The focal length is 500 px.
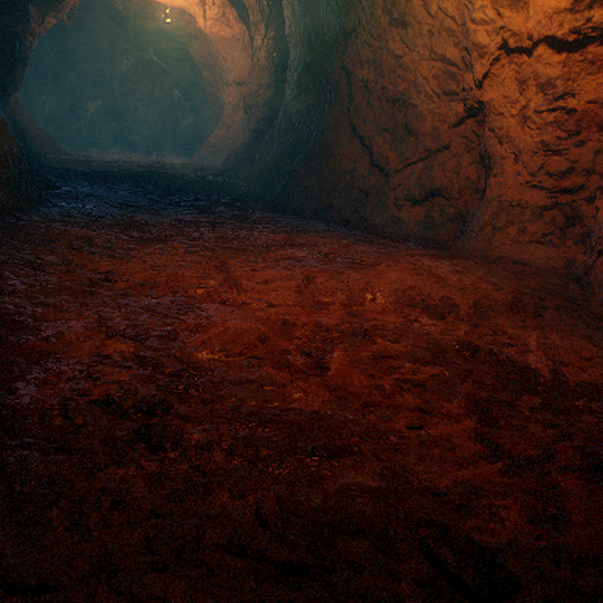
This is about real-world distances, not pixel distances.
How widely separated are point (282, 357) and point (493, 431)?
1.12m

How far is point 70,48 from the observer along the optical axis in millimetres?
16034

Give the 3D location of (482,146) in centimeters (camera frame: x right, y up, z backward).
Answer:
(218, 187, -560)

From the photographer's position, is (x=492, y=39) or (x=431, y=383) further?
(x=492, y=39)

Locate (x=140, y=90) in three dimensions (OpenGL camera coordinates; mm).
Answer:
(-5746, 7595, -17322)

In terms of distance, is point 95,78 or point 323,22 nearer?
point 323,22

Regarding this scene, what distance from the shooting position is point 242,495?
5.70ft

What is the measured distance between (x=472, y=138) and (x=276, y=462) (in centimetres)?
514

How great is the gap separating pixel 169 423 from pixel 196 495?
16.9 inches

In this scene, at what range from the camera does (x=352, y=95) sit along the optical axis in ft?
24.1

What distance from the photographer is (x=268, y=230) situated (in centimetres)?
581

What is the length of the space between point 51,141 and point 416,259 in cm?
1098

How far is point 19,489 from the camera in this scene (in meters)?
1.70

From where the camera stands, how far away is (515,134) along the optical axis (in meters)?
4.89

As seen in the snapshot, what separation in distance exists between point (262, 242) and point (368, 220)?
1.93 metres

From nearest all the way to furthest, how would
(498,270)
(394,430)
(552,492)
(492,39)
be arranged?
(552,492) < (394,430) < (498,270) < (492,39)

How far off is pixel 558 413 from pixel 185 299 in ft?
7.64

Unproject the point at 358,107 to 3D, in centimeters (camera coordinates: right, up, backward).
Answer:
(88, 299, -723)

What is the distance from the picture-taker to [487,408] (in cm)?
243

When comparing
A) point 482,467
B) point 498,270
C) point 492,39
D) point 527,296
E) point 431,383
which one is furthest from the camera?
point 492,39

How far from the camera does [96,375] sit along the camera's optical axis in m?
2.39

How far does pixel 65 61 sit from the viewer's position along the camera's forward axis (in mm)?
16293

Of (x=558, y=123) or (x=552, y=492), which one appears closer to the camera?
(x=552, y=492)
